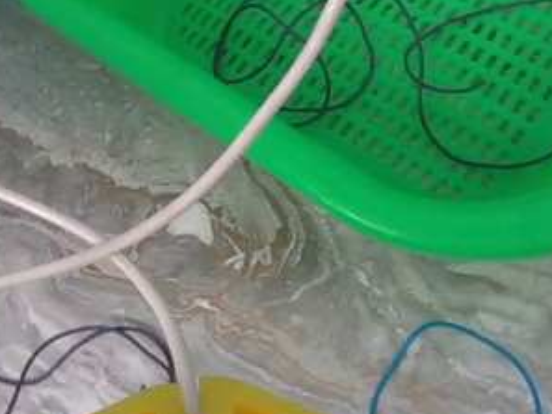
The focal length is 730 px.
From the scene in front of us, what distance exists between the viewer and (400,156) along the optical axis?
313 millimetres

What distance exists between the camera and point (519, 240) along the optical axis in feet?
0.658

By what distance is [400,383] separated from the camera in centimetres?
28.7

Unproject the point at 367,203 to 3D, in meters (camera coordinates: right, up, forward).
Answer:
(0.025, 0.001, 0.210)

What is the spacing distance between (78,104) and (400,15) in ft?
0.527

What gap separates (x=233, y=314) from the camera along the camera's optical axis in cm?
30.6

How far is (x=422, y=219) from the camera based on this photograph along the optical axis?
0.676ft

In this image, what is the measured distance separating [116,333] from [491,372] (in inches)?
5.89

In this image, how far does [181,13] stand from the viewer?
0.356m

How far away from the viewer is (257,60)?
33.8 cm

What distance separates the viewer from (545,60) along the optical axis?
0.313 m

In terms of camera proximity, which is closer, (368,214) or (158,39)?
(368,214)

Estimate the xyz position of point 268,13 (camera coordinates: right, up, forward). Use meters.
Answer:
(-0.003, 0.085, 0.315)

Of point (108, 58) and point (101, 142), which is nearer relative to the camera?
point (108, 58)

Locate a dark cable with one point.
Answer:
(426, 62)

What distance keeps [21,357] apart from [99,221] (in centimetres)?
6.9

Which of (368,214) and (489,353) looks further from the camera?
(489,353)

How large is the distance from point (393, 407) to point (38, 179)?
19.1cm
